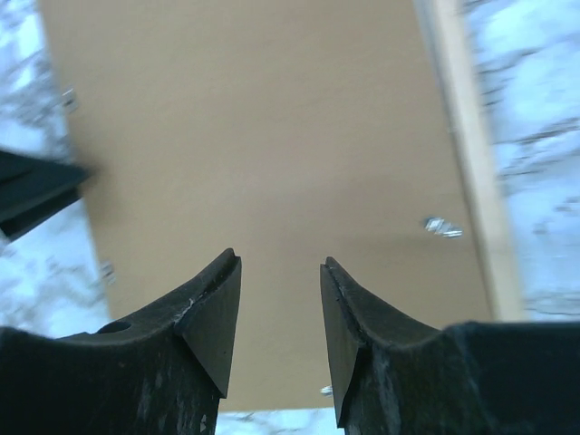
From where this photo was taken, how far away is point column 35, row 24? Answer in centimetres. Just the number.

35.5

Pick the farther one: point column 547, row 141 or point column 85, row 71.

point column 85, row 71

So how far away from us is point column 172, row 168 in this picture? Answer in centimetres. Just the number.

31.1

How much more remote from the camera is point column 223, row 187 than point column 507, row 219? Answer in centimetres. Just the number.

7.4

